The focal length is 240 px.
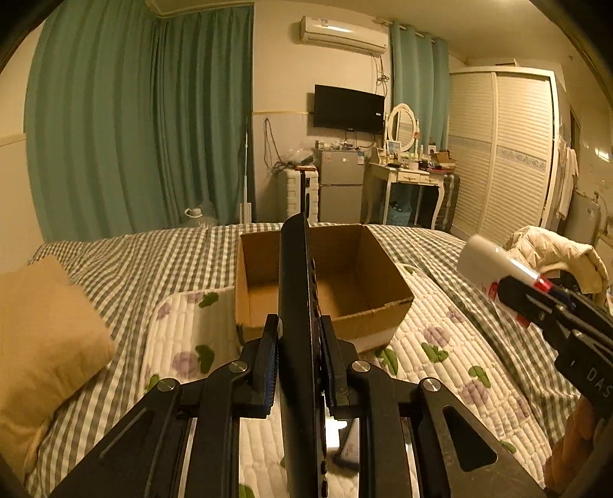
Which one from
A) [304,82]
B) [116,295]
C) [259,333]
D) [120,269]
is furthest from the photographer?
[304,82]

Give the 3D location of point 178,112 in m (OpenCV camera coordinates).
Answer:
(-1.104, -1.395, 1.655)

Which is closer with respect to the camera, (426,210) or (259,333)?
(259,333)

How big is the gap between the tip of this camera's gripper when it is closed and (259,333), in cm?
11.8

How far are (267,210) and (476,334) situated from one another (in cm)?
216.5

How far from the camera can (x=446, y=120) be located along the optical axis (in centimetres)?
199.8

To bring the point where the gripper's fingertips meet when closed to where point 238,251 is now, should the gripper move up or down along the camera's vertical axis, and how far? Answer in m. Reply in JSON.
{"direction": "up", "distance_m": 0.051}

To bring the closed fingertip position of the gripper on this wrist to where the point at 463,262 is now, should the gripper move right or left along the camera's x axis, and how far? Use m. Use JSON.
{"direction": "right", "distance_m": 0.119}

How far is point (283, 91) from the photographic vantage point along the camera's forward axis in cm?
174.7

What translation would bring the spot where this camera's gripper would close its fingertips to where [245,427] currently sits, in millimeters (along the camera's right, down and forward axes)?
(-62, 164, 99)

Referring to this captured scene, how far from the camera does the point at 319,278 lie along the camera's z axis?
44.9cm

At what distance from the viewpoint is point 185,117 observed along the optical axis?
67.00 inches

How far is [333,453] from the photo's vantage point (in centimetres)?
19.9

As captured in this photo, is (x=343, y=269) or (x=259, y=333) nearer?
(x=259, y=333)

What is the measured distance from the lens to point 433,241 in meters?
0.579

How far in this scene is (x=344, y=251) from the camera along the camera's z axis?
0.427 m

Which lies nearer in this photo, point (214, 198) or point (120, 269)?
point (120, 269)

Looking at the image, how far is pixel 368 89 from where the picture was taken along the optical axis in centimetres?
181.6

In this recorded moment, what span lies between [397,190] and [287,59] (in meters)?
1.736

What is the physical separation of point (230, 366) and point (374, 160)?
237.0 cm

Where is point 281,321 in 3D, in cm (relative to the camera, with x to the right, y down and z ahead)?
(-0.7, 2.5, 9.8)

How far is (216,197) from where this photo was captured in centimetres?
213.5

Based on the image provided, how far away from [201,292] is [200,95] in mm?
2129

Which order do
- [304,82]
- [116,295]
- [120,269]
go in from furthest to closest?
[304,82] > [120,269] > [116,295]

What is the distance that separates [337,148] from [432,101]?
143.5cm

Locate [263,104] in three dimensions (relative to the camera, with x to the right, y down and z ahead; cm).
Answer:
(-31.1, -144.2, 179.0)

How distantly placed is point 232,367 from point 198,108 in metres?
2.339
